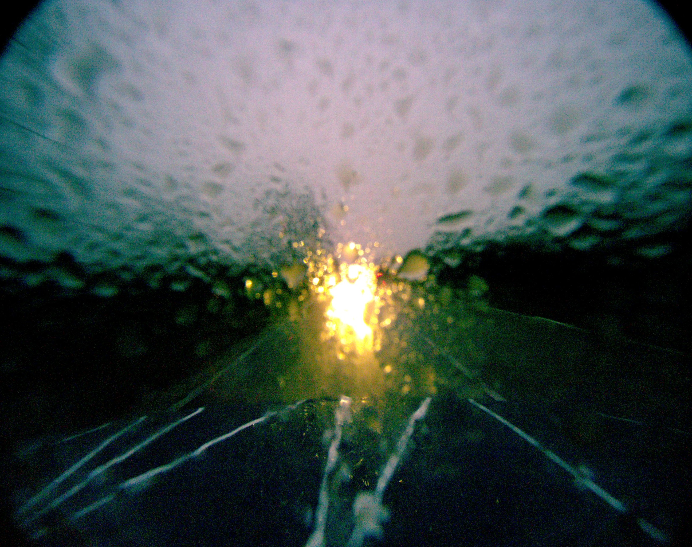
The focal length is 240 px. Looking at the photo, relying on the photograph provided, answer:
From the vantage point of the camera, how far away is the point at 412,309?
10.8 meters

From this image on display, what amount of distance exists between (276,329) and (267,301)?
9104 millimetres

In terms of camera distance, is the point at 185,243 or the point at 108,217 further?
the point at 185,243

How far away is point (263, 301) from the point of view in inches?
632

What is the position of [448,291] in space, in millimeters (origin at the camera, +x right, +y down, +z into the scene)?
(8397, 1276, 20236)

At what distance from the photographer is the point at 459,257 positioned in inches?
970

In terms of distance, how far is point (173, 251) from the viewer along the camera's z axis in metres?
8.83

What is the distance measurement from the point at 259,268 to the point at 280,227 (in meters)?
7.12

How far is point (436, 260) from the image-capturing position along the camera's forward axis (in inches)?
1191

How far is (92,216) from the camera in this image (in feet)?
21.2

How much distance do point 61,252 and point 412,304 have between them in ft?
41.3

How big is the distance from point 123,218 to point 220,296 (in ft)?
18.5

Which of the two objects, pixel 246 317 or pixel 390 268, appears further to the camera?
pixel 390 268

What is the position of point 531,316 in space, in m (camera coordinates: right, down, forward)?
(6.37, 1.37, 8.40)

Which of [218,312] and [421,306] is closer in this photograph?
[421,306]

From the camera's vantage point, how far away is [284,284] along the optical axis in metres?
22.6

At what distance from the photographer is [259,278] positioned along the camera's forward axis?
15.1 meters

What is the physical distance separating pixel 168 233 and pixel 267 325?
193 inches

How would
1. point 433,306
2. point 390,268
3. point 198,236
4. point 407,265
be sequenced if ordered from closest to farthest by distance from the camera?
point 198,236 < point 433,306 < point 407,265 < point 390,268

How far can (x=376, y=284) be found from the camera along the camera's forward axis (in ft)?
101

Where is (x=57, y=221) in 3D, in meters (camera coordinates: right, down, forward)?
(-6.41, -1.21, 5.38)

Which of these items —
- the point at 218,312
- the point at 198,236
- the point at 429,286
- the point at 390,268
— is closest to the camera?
the point at 198,236

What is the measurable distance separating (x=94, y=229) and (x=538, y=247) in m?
19.0
